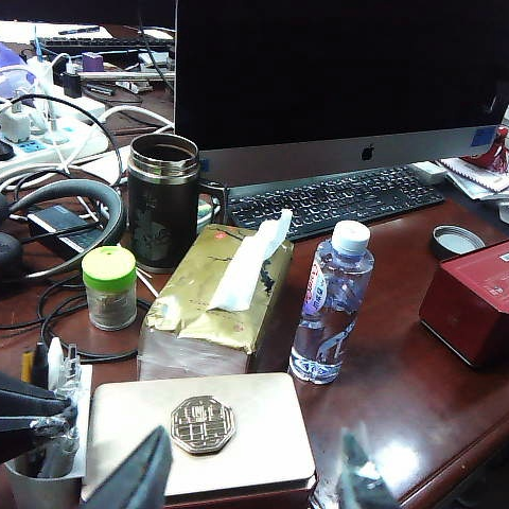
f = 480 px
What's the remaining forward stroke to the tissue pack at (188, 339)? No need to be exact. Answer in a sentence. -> Ignoring sideways offset, the tissue pack at (188, 339) is ahead of the fingertips along the gripper's axis by 25 centimeters.
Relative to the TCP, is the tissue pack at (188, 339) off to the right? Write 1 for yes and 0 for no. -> 0
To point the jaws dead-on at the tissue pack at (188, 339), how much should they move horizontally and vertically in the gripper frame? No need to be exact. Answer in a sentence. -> To center the tissue pack at (188, 339) on the tool axis, the gripper moves 9 centimeters left and 20 centimeters down.
